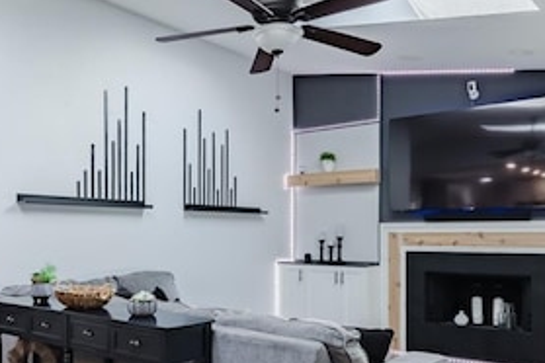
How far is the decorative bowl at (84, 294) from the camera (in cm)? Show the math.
Edges: (53, 294), (115, 294)
Actual size ≈ 32.1 cm
Size in pixels = 115 − 53 = 62 px
Focal length ≈ 590 px
Depth = focal length × actual size / size in pixels = 590 × 32.1 / 62 = 305.5 cm
